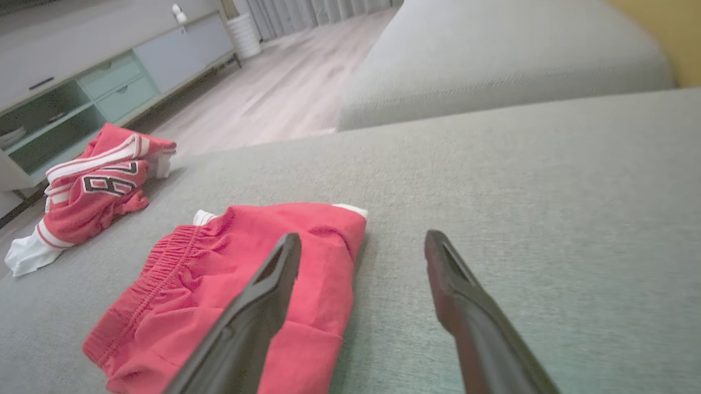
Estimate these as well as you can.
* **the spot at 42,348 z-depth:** 256 millimetres
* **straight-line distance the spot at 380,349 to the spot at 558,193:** 163 millimetres
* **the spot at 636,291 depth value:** 148 millimetres
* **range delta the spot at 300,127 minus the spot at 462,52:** 913 millimetres
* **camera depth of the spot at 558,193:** 212 millimetres
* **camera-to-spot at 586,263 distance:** 167 millimetres
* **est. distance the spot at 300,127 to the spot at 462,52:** 1013 millimetres
